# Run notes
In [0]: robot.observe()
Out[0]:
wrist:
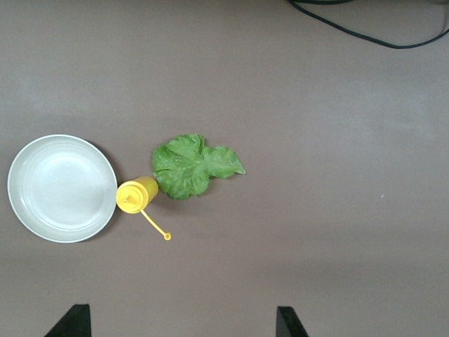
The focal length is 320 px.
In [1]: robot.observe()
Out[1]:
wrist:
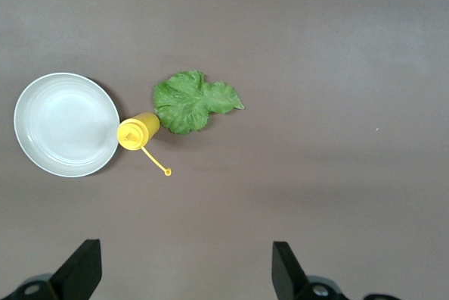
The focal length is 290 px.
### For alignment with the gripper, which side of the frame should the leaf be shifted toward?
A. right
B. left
A

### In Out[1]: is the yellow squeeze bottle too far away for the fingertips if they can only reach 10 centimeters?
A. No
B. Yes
B

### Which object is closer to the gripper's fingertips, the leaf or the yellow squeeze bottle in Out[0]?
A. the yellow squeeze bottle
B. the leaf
A

